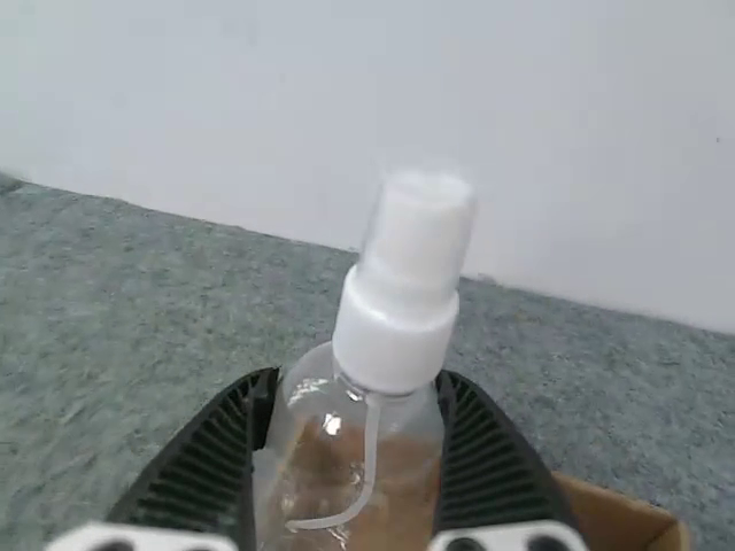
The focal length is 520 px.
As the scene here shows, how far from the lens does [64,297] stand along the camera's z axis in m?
0.342

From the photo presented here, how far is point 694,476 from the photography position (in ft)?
0.893

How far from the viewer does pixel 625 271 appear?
0.338m

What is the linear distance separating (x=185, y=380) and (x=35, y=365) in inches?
3.44

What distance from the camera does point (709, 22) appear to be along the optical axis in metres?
0.250

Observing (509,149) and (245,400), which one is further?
(509,149)

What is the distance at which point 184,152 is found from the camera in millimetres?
365

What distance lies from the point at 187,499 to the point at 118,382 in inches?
9.59

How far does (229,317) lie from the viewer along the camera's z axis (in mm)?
337

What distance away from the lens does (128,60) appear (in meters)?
0.332

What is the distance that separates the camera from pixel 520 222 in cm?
33.4

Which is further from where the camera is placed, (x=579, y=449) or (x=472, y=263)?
(x=472, y=263)

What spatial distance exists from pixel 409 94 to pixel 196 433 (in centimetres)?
25.1

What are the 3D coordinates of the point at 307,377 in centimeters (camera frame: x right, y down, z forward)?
(-1.7, 2.4, 12.5)

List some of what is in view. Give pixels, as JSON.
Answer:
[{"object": "clear bottle", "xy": [369, 448]}]

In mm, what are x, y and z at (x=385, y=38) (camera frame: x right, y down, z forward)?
(4, -132, 289)

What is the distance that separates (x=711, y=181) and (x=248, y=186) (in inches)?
11.44

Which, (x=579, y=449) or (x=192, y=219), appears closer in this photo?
(x=579, y=449)
